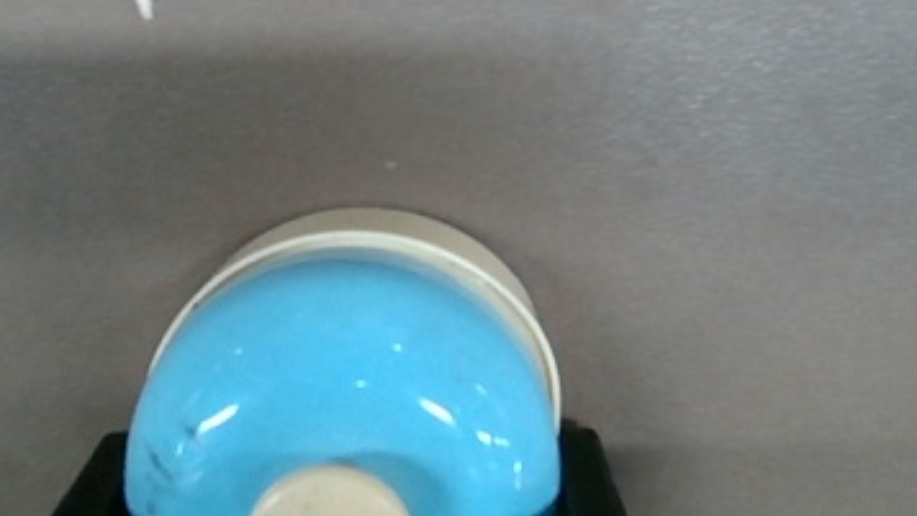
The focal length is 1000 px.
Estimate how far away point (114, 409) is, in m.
0.155
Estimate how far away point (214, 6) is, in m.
0.153
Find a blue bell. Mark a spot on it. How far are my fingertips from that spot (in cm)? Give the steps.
Where the fingertips would meet: at (349, 473), depth ≈ 16.4 cm
Blue bell: at (350, 478), depth ≈ 11.0 cm
Ahead = object depth - fingertip depth = 11.0 - 16.4 = -5.4 cm
Right of the fingertips ≈ 0.4 cm
Down from the fingertips ≈ -1.9 cm
Total distance = sqrt(ahead^2 + right^2 + down^2) = sqrt((-5.4)^2 + 0.4^2 + (-1.9)^2) = 5.7 cm
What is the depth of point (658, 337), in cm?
15.3
